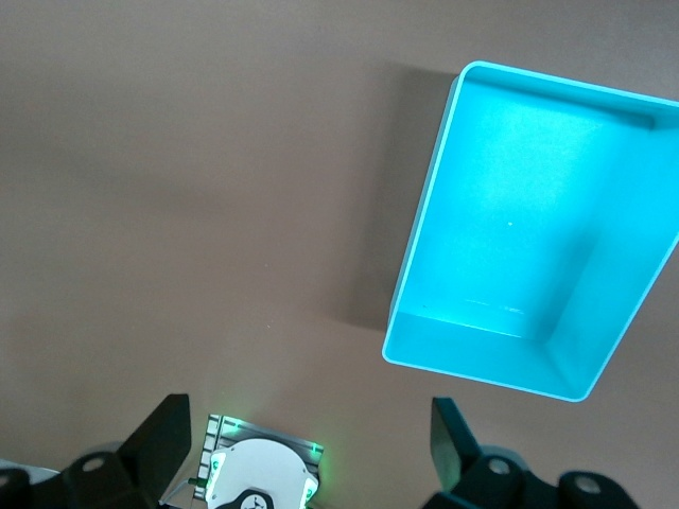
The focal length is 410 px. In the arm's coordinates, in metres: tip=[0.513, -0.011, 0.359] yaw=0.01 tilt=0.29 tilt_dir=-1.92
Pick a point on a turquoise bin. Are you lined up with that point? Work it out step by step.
Turquoise bin: pixel (545, 232)
Spot straight below the gripper: (361, 190)
Offset right in the picture ≈ 0.225 m
Offset up in the picture ≈ -0.046 m
Picture right, in the arm's axes = (cos(yaw), sin(yaw)) = (cos(0.01), sin(0.01)) = (1.000, 0.010)
Picture up, in the arm's axes = (-sin(yaw), cos(yaw)) = (-0.010, 1.000)
Move = offset right × picture right + offset up × picture up = 0.225 × (1.000, 0.010) + (-0.046) × (-0.010, 1.000) = (0.225, -0.044) m
Target = tip + move = (0.513, -0.011) + (0.225, -0.044) = (0.738, -0.055) m
Length of the move = √(0.225² + (-0.044)²) = 0.229 m
Lined up (within 0.02 m)? 0.229 ≥ 0.02, so no
